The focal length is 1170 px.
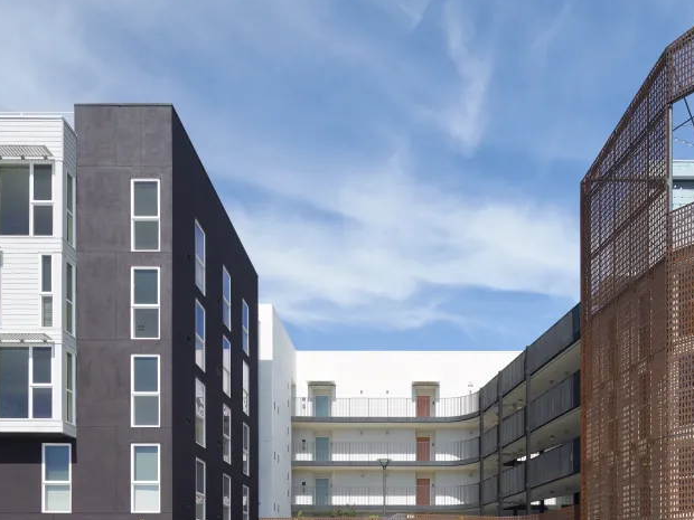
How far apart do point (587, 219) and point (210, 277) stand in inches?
489

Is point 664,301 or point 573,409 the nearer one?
point 664,301

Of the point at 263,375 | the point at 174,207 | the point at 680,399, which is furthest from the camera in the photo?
the point at 263,375

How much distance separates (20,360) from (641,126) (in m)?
17.1

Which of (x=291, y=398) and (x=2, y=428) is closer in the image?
(x=2, y=428)

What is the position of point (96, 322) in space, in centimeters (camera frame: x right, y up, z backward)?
(-664, -168, -3158)

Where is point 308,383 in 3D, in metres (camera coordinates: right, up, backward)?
(-2.13, -6.83, -64.97)

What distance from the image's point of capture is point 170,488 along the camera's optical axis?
30896 mm

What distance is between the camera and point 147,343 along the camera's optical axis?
1242 inches

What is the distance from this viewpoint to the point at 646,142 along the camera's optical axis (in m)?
29.6

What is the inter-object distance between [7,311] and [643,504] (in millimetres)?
16727

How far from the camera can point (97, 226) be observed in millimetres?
31906

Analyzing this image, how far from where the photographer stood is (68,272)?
31.3 m

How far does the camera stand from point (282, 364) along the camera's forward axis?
58.9 m

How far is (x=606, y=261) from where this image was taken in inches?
1302

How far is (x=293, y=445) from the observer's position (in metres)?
63.9

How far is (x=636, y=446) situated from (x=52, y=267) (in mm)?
15627

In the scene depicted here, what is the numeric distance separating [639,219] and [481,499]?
2911cm

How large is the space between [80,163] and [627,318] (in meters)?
15.2

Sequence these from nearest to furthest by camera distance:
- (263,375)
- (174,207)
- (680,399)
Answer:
(680,399) → (174,207) → (263,375)

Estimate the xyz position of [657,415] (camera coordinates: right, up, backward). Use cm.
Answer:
(749, -375, -2778)

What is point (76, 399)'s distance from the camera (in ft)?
103

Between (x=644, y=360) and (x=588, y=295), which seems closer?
(x=644, y=360)
